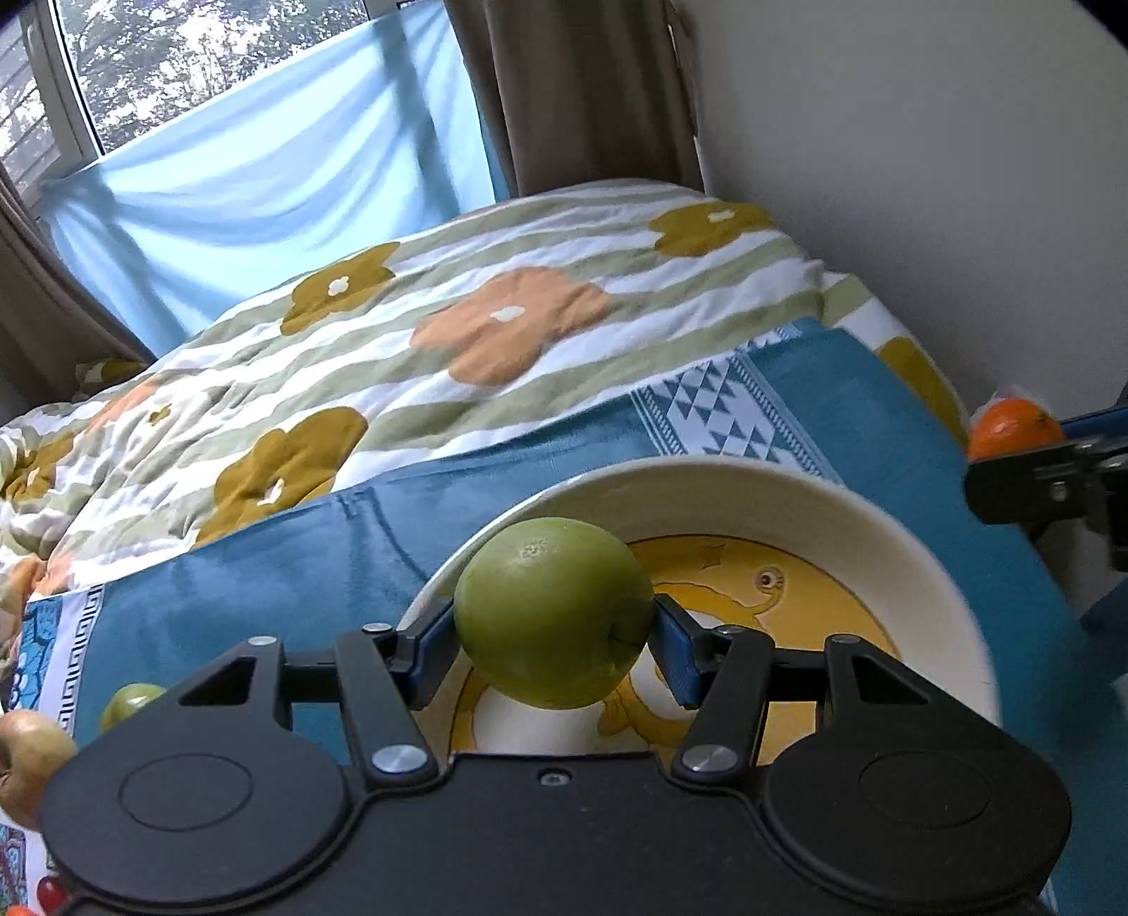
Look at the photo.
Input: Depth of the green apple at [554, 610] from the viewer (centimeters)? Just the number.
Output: 11.8
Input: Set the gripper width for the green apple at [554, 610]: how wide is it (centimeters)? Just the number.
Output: 4.9
